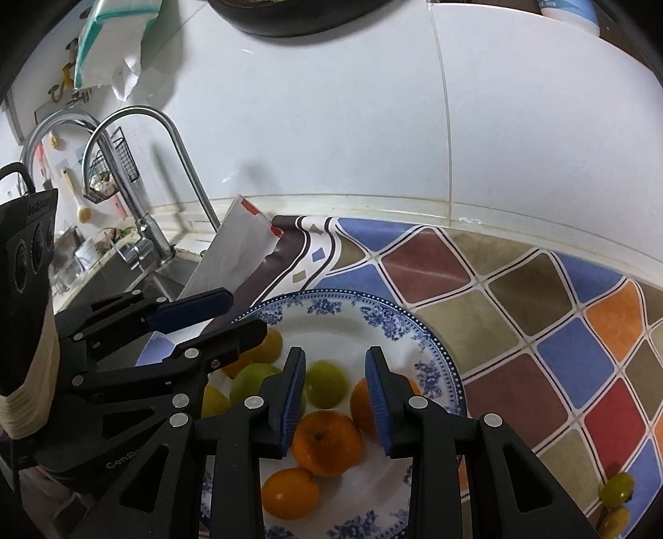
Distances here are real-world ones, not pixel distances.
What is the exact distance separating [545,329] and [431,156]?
17.6 centimetres

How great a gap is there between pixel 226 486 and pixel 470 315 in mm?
201

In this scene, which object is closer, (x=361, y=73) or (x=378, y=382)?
(x=378, y=382)

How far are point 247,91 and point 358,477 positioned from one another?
356 millimetres

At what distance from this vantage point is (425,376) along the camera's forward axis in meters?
0.152

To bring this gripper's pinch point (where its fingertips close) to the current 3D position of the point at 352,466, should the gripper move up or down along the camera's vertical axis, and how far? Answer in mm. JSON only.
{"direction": "down", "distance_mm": 63}

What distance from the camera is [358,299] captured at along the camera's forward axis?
0.698 ft

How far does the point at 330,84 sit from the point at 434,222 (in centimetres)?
16.0

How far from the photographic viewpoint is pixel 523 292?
179 millimetres

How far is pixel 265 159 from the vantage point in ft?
0.896

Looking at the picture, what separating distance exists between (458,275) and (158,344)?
0.316 meters

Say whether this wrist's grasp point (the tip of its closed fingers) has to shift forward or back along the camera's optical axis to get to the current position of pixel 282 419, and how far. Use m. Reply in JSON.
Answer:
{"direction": "back", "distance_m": 0.056}

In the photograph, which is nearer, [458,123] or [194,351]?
[194,351]

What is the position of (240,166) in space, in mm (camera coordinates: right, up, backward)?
(-126, 158, -299)

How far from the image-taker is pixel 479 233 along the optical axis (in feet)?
0.628

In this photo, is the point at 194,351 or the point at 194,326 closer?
the point at 194,351

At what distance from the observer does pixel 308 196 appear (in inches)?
11.23

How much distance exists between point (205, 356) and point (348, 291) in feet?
0.458

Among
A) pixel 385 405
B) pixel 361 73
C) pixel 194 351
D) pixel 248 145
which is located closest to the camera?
pixel 385 405

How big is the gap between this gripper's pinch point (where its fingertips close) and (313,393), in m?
0.046

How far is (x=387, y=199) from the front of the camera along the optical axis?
0.791ft

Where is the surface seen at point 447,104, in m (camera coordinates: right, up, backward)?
(0.087, 0.141, -0.148)

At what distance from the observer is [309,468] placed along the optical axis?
4.34 inches

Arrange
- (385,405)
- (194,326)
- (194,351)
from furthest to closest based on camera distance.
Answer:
(194,326) → (194,351) → (385,405)

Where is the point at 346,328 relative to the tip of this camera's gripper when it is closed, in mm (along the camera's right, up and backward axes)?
(8, 3, -70)

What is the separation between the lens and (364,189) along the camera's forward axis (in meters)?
0.245

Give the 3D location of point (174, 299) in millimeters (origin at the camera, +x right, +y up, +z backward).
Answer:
(-244, -21, -333)
